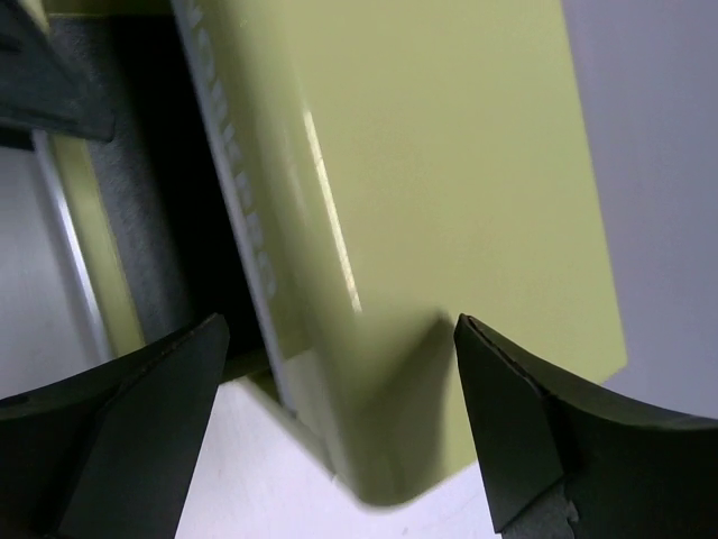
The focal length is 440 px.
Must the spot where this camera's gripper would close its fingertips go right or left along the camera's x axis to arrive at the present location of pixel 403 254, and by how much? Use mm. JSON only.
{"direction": "right", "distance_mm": 21}

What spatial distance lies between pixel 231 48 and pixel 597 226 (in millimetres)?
161

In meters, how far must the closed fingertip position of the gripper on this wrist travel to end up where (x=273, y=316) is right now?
0.043

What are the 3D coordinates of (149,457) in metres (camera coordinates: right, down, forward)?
(-0.046, 0.040, 0.096)

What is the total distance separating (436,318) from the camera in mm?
153

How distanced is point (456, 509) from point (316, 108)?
0.409 m

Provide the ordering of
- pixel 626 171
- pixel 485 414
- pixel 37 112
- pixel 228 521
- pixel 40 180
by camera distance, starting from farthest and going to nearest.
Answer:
pixel 626 171 → pixel 228 521 → pixel 40 180 → pixel 37 112 → pixel 485 414

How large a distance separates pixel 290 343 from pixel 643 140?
353mm

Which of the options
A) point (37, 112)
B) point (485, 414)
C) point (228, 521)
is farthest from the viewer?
point (228, 521)

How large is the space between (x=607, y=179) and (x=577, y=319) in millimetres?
250

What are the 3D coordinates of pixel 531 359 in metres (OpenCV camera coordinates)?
(0.041, 0.020, 0.104)

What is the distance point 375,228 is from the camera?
14.2cm

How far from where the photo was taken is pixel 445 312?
0.154m

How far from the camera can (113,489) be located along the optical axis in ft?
0.269

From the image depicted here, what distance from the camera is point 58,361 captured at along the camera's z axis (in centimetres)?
27.3

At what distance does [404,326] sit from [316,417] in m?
0.053

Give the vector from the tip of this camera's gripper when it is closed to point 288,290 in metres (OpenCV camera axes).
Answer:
(-0.019, -0.012, 0.006)

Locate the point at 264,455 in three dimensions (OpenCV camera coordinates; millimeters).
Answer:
(-72, 136, 333)

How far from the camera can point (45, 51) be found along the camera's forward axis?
0.144m

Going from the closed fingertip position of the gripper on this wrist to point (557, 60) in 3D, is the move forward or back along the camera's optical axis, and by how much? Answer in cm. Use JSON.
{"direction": "forward", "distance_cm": 2.7}

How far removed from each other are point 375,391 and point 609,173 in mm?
338

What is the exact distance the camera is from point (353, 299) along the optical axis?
141 millimetres

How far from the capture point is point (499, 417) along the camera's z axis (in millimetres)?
107

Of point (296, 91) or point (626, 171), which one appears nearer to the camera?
point (296, 91)

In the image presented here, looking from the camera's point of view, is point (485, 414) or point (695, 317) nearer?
point (485, 414)

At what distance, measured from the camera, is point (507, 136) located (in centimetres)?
16.5

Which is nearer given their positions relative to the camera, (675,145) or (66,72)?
(66,72)
